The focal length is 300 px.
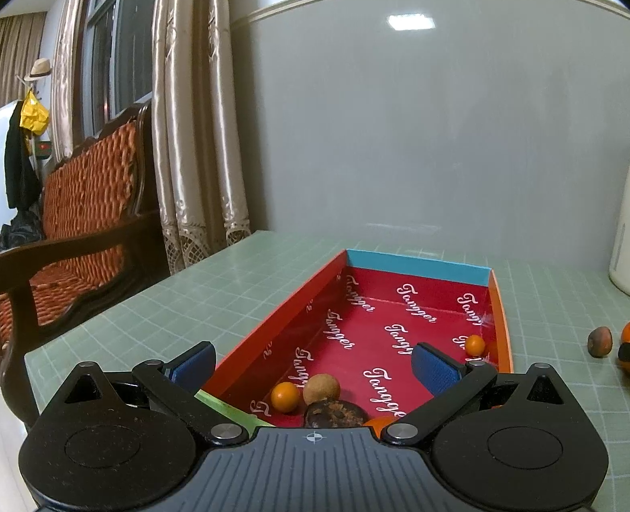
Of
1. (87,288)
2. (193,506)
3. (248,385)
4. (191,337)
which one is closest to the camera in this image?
(193,506)

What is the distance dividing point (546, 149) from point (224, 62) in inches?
26.11

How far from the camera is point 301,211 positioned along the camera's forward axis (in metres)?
0.664

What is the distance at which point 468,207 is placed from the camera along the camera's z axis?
484 mm

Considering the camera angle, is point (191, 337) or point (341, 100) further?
point (341, 100)

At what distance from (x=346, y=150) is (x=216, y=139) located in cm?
28.9

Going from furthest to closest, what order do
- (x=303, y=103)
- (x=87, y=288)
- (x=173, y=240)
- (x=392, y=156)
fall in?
1. (x=87, y=288)
2. (x=173, y=240)
3. (x=303, y=103)
4. (x=392, y=156)

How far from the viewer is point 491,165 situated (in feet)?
1.442

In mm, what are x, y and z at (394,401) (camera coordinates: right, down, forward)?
(59, 107, 197)

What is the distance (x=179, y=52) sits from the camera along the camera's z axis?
50.1 cm

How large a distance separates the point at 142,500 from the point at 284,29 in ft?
2.440

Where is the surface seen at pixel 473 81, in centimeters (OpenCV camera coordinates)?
(27.4, -30.6, 40.4)

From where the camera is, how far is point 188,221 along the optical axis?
0.617m

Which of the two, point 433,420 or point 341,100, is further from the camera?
point 341,100

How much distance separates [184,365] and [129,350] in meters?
0.227

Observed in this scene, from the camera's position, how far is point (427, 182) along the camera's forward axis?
510 millimetres

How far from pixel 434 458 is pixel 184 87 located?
2.328 feet

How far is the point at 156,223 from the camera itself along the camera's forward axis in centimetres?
68.4

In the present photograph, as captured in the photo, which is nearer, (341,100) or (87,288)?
(341,100)

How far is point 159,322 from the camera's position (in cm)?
31.5

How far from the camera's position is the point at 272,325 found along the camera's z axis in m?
0.215

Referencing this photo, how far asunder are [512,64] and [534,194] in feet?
0.774

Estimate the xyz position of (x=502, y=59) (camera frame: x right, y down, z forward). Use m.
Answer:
(0.321, -0.345, 0.359)
